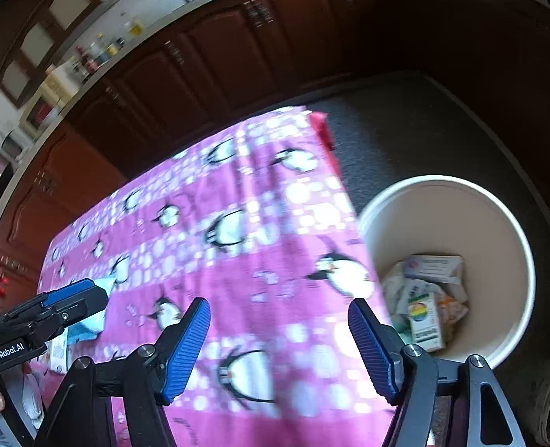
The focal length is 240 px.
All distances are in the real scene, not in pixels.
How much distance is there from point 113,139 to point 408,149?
1.547 meters

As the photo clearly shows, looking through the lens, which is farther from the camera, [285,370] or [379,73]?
[379,73]

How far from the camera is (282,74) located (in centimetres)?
106.2

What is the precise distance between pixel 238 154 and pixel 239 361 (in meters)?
0.246

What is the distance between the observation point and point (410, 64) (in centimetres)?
99.5

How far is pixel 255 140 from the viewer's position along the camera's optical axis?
307 mm

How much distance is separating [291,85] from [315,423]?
1324 mm

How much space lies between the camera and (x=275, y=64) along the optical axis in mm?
1007

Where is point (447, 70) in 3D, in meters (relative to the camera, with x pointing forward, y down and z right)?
(0.783, -0.789, 0.854)

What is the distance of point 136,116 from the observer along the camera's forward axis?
1.076 m

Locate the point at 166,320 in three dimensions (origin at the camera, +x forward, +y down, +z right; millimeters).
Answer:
(220, 100, -115)

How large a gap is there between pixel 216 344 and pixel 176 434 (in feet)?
0.297

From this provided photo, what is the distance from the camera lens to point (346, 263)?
184mm

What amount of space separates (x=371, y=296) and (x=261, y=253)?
4.04 inches

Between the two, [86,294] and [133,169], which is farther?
[133,169]

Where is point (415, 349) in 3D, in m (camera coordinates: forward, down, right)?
(0.066, 0.044, 0.050)

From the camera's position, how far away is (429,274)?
0.383 meters

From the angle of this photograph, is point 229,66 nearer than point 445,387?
No

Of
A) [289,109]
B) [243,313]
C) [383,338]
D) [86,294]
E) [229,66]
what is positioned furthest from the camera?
[229,66]

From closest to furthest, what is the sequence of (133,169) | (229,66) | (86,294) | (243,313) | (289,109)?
(86,294) < (243,313) < (289,109) < (229,66) < (133,169)

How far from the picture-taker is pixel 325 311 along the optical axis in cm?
15.7

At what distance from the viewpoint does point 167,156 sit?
1.353 m

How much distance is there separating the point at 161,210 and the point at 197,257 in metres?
0.121
